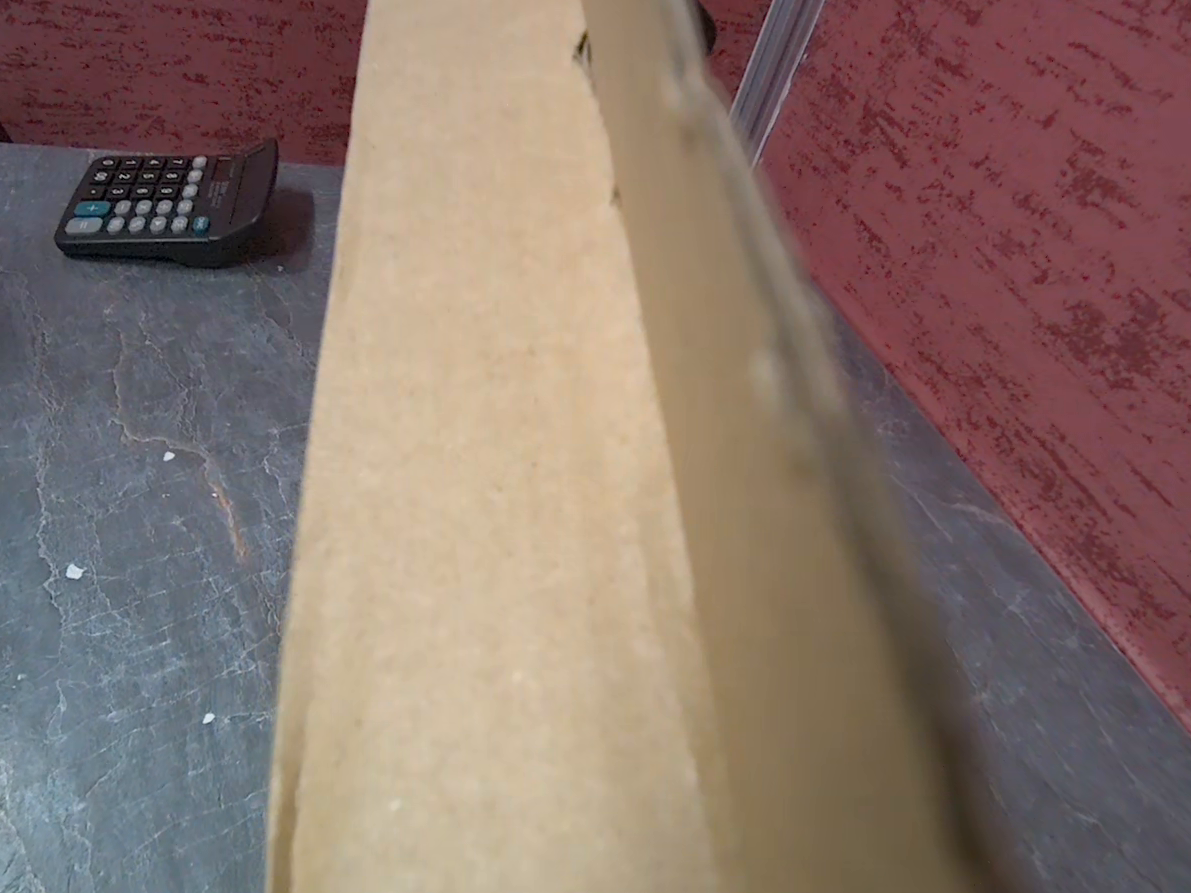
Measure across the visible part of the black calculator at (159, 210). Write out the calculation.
Physical size ≈ 14.7 cm
Edges: (58, 220), (269, 200)
Size in the image = sqrt((269 - 58)^2 + (220 - 200)^2) = 212 px
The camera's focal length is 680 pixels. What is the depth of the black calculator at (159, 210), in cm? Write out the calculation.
Depth = focal length * physical size / size in the image = 680 * 14.7 / 212 = 47.2 cm
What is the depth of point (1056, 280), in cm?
47.2
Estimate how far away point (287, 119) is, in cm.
64.2
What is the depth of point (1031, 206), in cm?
48.5
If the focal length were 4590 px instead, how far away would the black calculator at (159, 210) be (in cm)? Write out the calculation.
Depth = focal length * physical size / size in the image = 4590 * 14.7 / 212 = 318.3 cm
